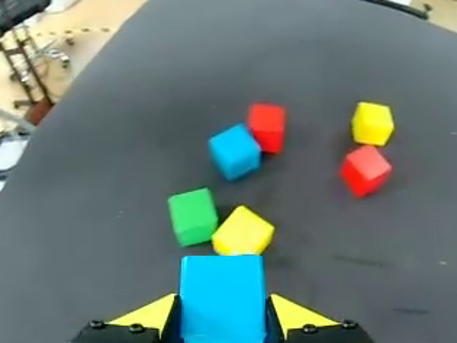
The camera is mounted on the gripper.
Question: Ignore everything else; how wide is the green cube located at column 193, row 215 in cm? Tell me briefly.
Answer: Close to 3.4 centimeters.

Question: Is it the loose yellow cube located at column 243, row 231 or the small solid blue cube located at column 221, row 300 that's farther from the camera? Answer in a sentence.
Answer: That's the loose yellow cube.

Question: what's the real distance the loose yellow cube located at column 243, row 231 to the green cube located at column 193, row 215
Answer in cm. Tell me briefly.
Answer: Approximately 3.8 centimeters.

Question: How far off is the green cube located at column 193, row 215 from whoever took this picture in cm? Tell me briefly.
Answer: 22.0 centimeters from the camera.

